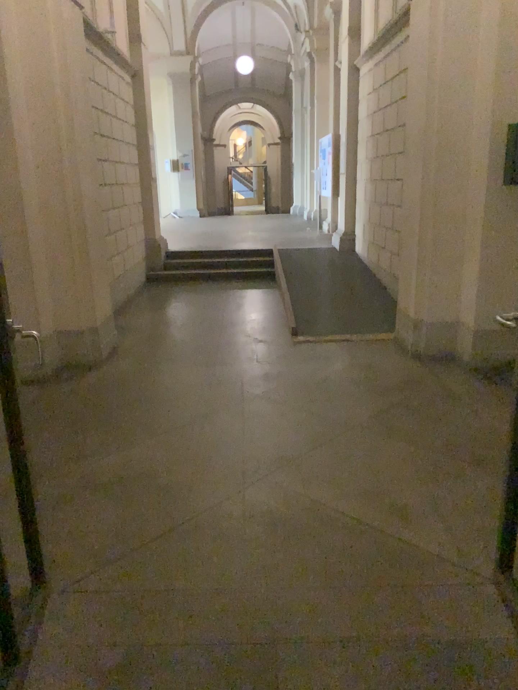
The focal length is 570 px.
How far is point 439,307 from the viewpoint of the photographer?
15.2ft

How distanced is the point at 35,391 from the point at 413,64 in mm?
3908

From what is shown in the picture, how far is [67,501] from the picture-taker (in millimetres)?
2750

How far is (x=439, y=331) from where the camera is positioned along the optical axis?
4.68 m

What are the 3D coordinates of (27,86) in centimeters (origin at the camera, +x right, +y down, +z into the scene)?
(-163, -177, 404)

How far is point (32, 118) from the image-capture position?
411 centimetres

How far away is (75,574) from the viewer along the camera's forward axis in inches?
88.4

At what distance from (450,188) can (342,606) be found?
11.0ft

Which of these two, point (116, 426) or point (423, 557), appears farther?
point (116, 426)

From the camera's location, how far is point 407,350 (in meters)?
4.98

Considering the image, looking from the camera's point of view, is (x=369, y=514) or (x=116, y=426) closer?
(x=369, y=514)

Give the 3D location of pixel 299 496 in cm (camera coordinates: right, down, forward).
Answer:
(20, 77, 277)

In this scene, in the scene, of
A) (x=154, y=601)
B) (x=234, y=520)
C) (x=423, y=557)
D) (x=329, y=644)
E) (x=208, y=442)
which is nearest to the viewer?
(x=329, y=644)

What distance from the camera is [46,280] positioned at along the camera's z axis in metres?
4.42

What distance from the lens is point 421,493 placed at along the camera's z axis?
2750 millimetres

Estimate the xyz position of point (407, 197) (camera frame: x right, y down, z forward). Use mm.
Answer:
(1245, -1173, 4770)

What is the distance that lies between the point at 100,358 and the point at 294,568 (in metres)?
3.14

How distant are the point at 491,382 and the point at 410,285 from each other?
42.5 inches

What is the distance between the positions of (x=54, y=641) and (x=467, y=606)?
1.43 metres

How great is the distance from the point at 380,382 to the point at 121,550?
243 centimetres

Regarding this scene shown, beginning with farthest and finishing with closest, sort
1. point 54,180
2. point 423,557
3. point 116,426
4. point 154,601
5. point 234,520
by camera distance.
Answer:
point 54,180, point 116,426, point 234,520, point 423,557, point 154,601

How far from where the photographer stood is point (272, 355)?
193 inches

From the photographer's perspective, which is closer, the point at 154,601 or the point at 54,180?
the point at 154,601
